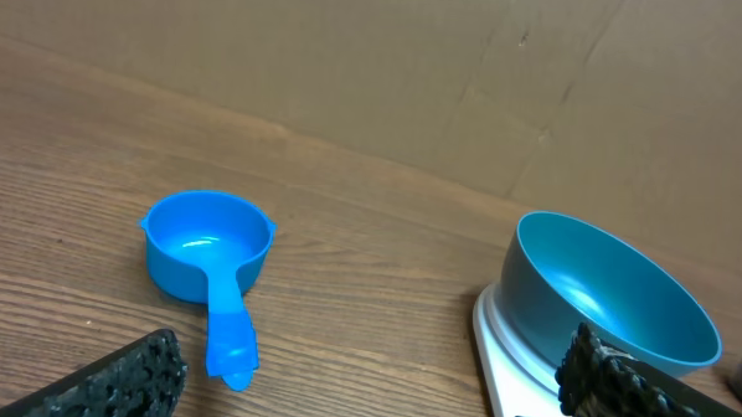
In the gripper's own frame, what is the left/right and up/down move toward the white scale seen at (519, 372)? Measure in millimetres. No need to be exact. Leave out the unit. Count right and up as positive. [+108, -179]
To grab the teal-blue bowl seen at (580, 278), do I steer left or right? right
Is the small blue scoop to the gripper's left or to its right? left
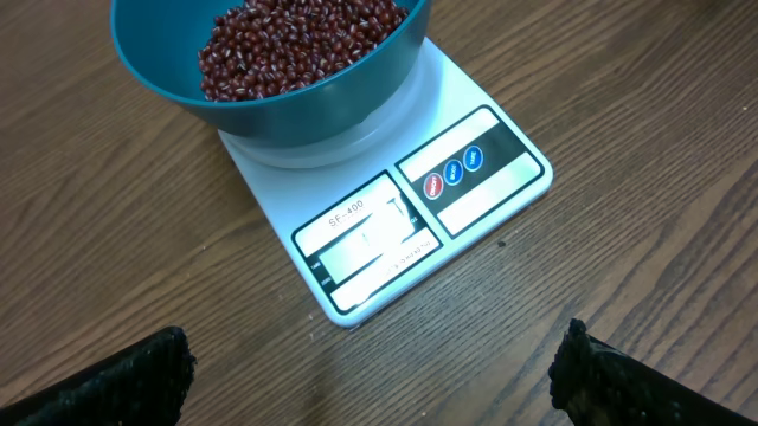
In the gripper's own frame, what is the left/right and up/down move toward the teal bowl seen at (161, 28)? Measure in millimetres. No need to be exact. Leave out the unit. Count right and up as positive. [-124, +72]
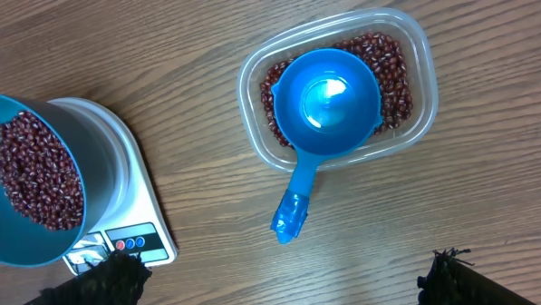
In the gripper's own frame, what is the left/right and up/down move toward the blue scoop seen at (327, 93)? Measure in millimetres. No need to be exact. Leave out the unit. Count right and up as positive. [+34, +18]
